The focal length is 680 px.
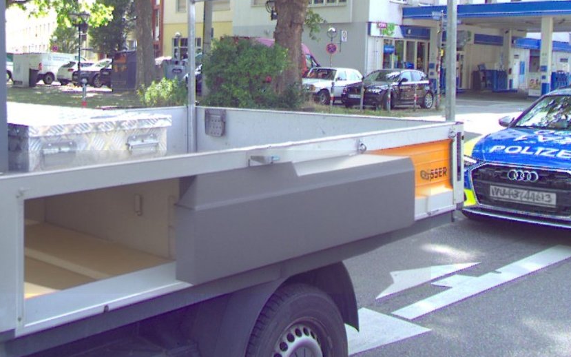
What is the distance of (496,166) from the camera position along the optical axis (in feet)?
23.6

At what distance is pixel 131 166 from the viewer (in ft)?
14.6

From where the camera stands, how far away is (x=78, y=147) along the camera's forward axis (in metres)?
4.12

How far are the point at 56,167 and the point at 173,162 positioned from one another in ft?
2.98

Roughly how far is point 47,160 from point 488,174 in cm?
458

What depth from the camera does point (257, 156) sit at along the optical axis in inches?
178

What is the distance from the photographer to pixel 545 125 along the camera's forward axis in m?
7.97

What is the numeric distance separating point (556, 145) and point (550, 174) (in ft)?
1.22

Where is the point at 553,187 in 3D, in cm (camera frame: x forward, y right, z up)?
(682, 234, -5)

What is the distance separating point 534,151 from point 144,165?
4233 millimetres

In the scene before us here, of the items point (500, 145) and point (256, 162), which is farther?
point (500, 145)

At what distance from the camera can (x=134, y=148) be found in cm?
447

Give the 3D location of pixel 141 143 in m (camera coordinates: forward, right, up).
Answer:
(4.51, -0.97, 0.22)

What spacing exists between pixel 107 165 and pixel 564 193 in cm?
435

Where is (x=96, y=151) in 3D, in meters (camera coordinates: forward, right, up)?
(4.22, -1.20, 0.15)

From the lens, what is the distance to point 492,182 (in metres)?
7.10

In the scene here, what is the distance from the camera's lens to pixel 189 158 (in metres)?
4.86

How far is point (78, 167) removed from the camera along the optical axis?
4.13 m

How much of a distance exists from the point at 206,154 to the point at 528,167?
3534 millimetres
